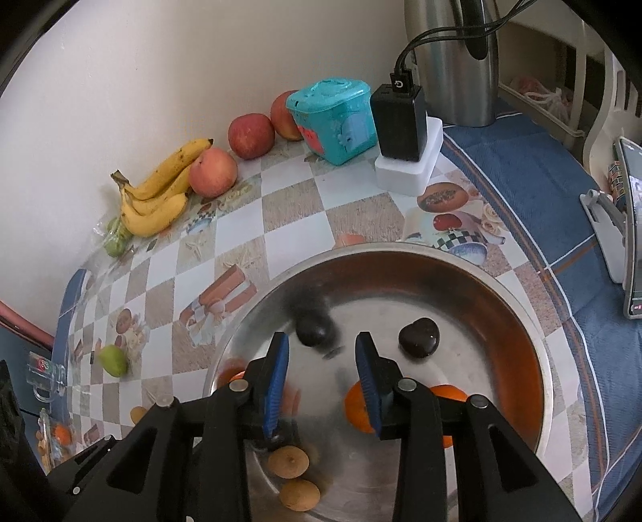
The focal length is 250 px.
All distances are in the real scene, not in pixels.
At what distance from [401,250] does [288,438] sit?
155 mm

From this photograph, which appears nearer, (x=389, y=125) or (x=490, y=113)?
(x=389, y=125)

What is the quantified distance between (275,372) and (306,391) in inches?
3.53

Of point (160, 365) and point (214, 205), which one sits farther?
point (214, 205)

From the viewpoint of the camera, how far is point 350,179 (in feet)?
0.822

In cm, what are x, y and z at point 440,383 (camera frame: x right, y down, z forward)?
(8.0, 7.1, 13.9)

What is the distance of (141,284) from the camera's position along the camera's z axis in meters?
0.293

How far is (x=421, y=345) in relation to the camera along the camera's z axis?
138 millimetres

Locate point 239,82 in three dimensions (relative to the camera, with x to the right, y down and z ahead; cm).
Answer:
(-13.2, -31.6, 29.5)

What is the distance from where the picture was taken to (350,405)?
0.429ft

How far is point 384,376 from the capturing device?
0.085 metres

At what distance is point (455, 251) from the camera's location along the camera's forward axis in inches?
6.91

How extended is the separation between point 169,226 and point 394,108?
353 mm

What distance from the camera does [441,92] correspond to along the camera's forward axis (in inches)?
8.92

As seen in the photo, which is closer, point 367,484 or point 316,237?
point 367,484

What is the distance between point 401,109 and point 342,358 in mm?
194

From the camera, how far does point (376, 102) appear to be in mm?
156

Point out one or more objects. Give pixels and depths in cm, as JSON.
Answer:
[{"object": "blurred dark plum", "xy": [315, 327], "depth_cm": 16.6}, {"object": "steel bowl", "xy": [518, 305], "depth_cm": 11.3}, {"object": "charger", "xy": [401, 120], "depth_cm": 15.9}]
